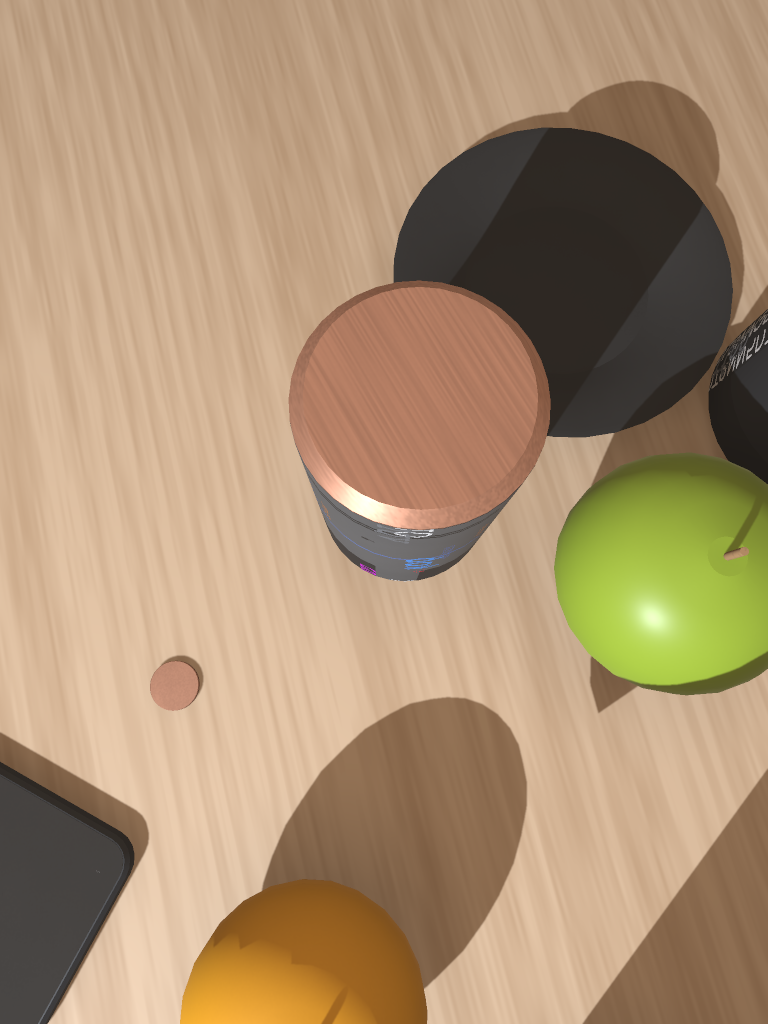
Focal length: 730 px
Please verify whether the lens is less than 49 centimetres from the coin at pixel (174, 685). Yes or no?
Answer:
yes
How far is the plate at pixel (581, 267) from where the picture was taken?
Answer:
31.7 centimetres
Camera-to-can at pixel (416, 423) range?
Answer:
17.8 centimetres
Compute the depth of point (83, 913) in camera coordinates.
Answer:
25.9 centimetres
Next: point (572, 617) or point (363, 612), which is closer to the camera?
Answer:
point (572, 617)
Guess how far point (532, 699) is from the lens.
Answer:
28.3 centimetres
